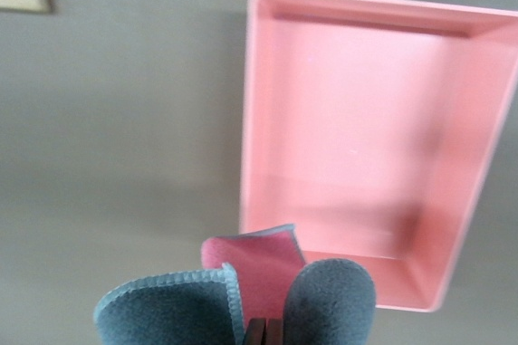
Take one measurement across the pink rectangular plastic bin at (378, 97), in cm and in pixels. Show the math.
Real span ≈ 24.3 cm
Opposite edges: (244, 138), (488, 163)
Span in pixels = sqrt((488 - 244)^2 + (163 - 138)^2) = 245 px
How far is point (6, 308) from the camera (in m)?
0.578
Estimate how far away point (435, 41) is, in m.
0.391
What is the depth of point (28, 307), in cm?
57.6
